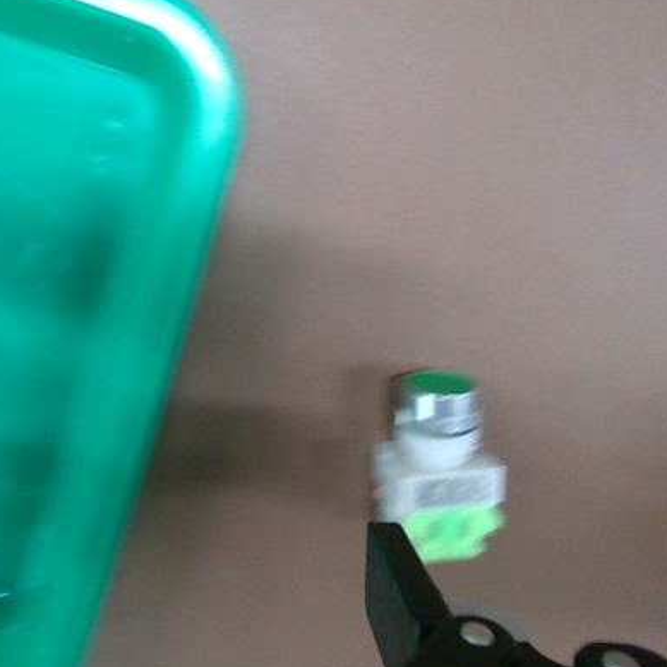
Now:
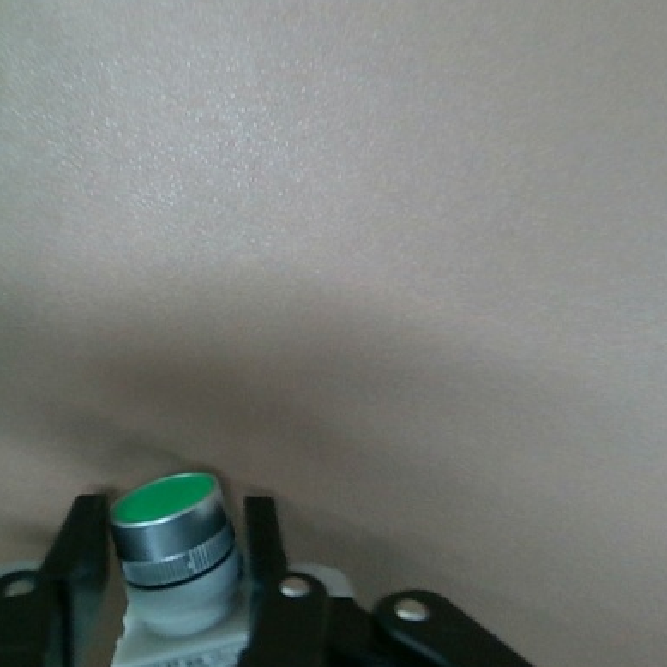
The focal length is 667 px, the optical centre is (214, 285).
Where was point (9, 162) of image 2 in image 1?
[273, 183]
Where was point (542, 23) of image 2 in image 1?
[624, 55]
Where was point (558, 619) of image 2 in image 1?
[624, 439]
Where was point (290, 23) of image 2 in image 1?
[460, 68]
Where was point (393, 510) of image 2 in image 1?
[526, 385]
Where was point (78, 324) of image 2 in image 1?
[323, 289]
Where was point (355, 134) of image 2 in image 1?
[503, 142]
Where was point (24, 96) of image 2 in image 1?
[281, 136]
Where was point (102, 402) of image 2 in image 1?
[340, 338]
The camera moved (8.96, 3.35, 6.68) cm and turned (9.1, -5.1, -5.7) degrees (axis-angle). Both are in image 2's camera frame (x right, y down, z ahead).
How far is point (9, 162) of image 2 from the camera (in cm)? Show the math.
Same point in image 1: (273, 183)
Lens distortion: small
Without the rotation = (273, 183) rotated by (-9.1, 5.1, 5.7) degrees = (337, 298)
Shift in x = 337 - 9 = 328 px
Pixels from centre = 337 - 214 = 123 px
Depth = (focal length · move right - pixels from centre · move ahead) / shift = (667 · 8.96 - 123 · 6.68) / 328 = (5976.32 - 821.64) / 328 = 5154.68 / 328 = 15.7 cm
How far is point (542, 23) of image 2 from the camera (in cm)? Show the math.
Same point in image 1: (624, 55)
Lens distortion: small
Without the rotation = (624, 55) rotated by (-9.1, 5.1, 5.7) degrees = (710, 203)
Shift in y = 203 - 23 = 180 px
Pixels from centre = 203 - 285 = -82 px
Depth = (focal length · move down - pixels from centre · move ahead) / shift = (667 · 3.35 - (-82) · 6.68) / 180 = (2234.45 - (-547.76)) / 180 = 2782.21 / 180 = 15.5 cm
